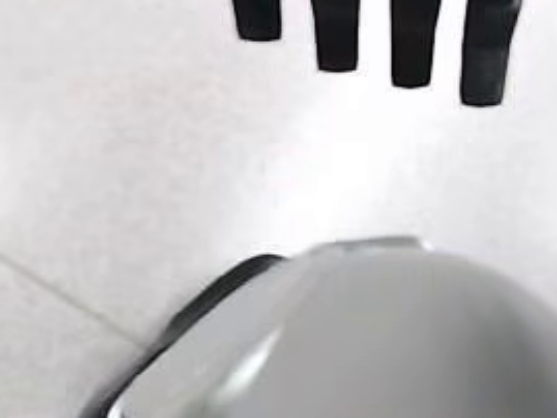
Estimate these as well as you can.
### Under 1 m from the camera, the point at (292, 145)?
yep

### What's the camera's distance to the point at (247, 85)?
0.491 m

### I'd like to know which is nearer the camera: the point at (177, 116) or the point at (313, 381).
the point at (313, 381)

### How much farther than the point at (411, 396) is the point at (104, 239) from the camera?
0.354 m

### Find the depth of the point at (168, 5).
0.488 m

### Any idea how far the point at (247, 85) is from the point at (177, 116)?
0.058 m

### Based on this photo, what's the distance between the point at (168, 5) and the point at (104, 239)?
0.182 m

